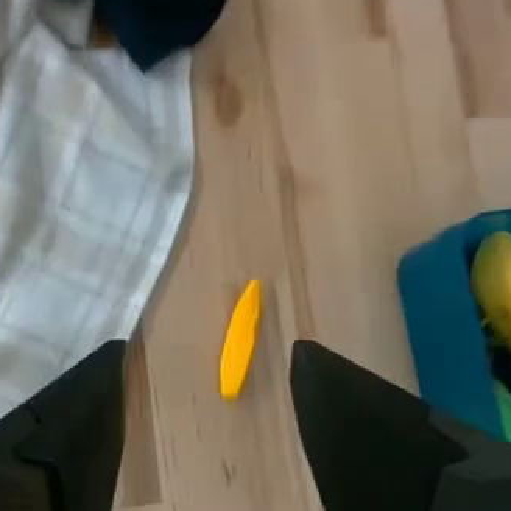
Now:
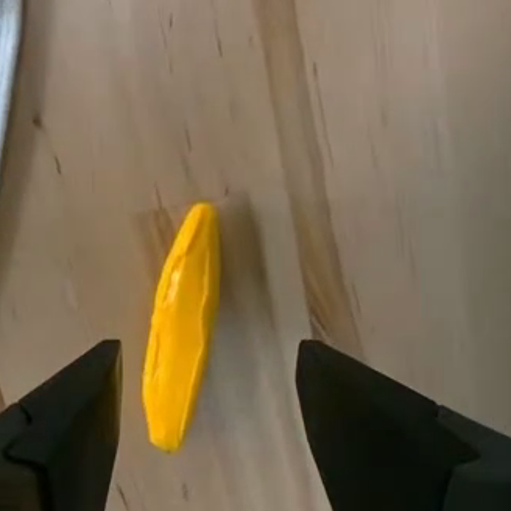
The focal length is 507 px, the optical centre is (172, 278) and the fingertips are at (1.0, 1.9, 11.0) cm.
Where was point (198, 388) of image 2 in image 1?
[248, 366]
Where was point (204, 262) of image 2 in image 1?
[254, 307]
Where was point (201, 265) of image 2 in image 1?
[253, 308]
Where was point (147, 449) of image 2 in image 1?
[218, 400]
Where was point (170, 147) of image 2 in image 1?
[239, 258]
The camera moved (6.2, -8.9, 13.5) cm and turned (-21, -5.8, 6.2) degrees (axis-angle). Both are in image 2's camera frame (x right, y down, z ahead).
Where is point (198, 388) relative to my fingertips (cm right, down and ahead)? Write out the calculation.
In image 1: (248, 366)
Lens distortion: small
With the camera's turn undone = (248, 366) rotated by (21, 5.8, -6.2) degrees = (302, 166)
Parallax in y = 166 − 388 = -222 px
Pixels from centre = 166 − 278 = -112 px
Depth = (focal length × move down − pixels from centre × move ahead) / parallax = (507 × (-8.9) − (-112) × 13.5) / (-222) = (-4512.3 − (-1512)) / (-222) = -3000.3 / (-222) = 13.5 cm
Right of the camera = (x − centre x) × depth / focal length = (198 − 172) × 13.5 / 507 = 0.7 cm
Down from the camera = (y − centre y) × depth / focal length = (388 − 278) × 13.5 / 507 = 2.9 cm
From the fingertips = (right, down, depth) − fingertips = (0.7, 2.9, 13.5) − (1.0, 1.9, 11.0) = (-0.3, 1.0, 2.5) cm
Between the fingers? no
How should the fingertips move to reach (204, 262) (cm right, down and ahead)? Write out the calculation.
In image 1: (254, 307)
Lens distortion: small
With the camera's turn undone = (254, 307) rotated by (21, 5.8, -6.2) degrees = (306, 102)
Parallax in y = 102 − 262 = -160 px
Pixels from centre = 102 − 278 = -176 px
Depth = (focal length × move down − pixels from centre × move ahead) / parallax = (507 × (-8.9) − (-176) × 13.5) / (-160) = (-4512.3 − (-2376)) / (-160) = -2136.3 / (-160) = 13.4 cm
Right of the camera = (x − centre x) × depth / focal length = (204 − 172) × 13.4 / 507 = 0.8 cm
Down from the camera = (y − centre y) × depth / focal length = (262 − 278) × 13.4 / 507 = -0.4 cm
From the fingertips = (right, down, depth) − fingertips = (0.8, -0.4, 13.4) − (1.0, 1.9, 11.0) = (-0.2, -2.3, 2.4) cm
Between the fingers? no
